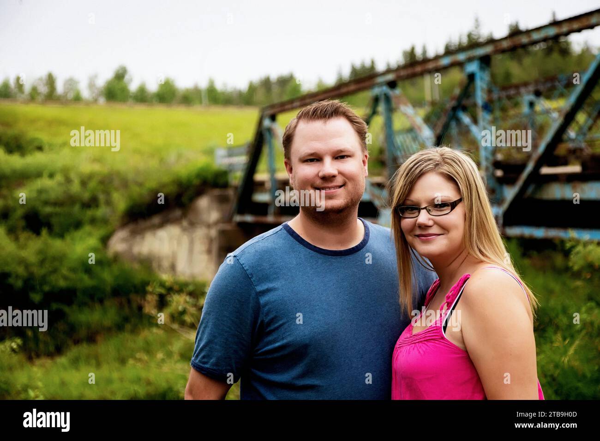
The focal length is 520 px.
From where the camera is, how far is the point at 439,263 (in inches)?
95.6

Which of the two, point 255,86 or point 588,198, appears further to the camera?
point 255,86

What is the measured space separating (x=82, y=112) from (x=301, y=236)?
21066mm

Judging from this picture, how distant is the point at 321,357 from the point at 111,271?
1023 centimetres

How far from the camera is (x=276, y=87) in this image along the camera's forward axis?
1391 inches

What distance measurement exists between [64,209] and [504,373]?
40.9 feet

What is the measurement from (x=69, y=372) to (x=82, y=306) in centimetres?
240

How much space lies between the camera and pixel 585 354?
462 centimetres

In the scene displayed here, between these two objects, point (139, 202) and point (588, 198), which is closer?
point (588, 198)

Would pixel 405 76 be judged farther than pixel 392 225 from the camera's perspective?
Yes

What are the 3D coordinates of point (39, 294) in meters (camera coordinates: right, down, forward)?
(-5.15, 1.46, 10.38)

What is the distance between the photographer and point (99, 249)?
12109mm

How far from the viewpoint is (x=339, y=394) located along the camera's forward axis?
2.44 m

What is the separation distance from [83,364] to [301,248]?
24.7 feet

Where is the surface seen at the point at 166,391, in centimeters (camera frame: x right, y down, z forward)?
(-179, 230, 704)

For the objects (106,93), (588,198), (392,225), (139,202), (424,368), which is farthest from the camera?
(106,93)

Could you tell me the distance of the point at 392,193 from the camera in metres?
2.74

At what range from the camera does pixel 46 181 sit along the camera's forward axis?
1244 centimetres

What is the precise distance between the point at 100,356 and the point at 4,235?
3.93 m

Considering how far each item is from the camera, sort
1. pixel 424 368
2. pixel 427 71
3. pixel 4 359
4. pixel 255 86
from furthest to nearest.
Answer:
1. pixel 255 86
2. pixel 4 359
3. pixel 427 71
4. pixel 424 368

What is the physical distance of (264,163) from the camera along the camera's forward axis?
81.3 feet

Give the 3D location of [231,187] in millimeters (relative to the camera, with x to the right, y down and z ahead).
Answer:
(-1664, -785, 12648)

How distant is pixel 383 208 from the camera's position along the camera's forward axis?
6.04m
